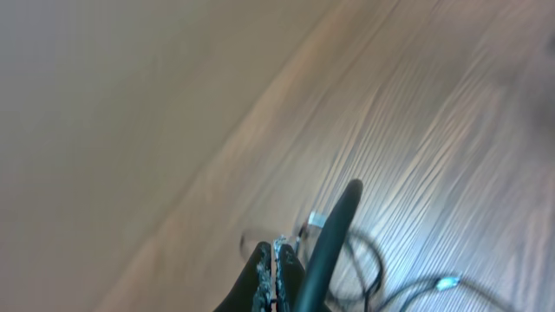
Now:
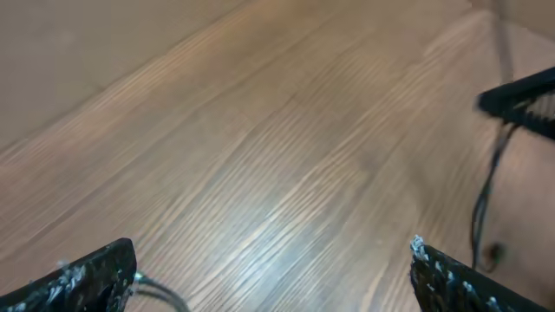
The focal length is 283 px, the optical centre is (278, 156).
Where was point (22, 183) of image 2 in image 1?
[225, 177]
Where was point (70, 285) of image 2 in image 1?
on the gripper
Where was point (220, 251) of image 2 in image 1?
[387, 184]
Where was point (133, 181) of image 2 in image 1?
[298, 155]
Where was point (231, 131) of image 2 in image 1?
[360, 98]
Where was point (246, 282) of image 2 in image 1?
[420, 200]
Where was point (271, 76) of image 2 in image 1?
[378, 47]
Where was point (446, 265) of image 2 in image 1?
on the gripper
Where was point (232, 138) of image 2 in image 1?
[363, 102]
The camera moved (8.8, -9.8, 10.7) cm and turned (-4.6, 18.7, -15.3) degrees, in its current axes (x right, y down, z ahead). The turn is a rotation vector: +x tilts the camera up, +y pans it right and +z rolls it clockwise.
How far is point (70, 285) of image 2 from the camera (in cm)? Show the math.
Same point in image 1: it moves with the camera, so can't triangulate
Estimated depth ≈ 6.6 cm
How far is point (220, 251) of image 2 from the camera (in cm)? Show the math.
Same point in image 1: (387, 184)
Lens distortion: small
Corrected for the turn = (387, 184) rotated by (4.6, -18.7, 15.3) degrees = (283, 174)
Shift in y = 174 − 251 = -77 px
Pixels from centre = 174 − 156 = 18 px
Depth = (focal length × move down − pixels from centre × move ahead) ÷ shift = (283 × (-9.8) − 18 × 10.7) ÷ (-77) = (-2773.4 − 192.6) ÷ (-77) = -2966 ÷ (-77) = 38.5 cm
